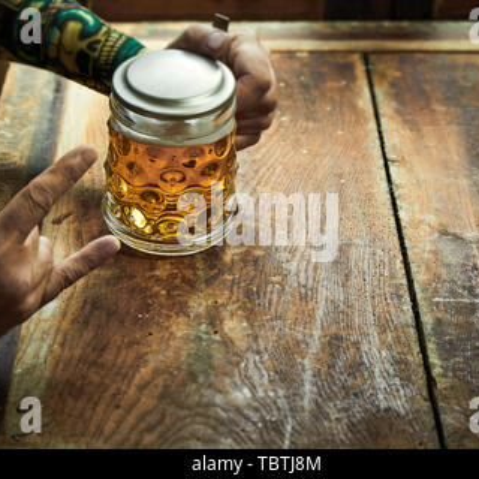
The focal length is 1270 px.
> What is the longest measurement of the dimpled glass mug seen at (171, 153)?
Approximately 6.7 inches.
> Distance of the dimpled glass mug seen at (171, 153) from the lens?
Approximately 40.9 inches.
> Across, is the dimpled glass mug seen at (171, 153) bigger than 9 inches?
No.
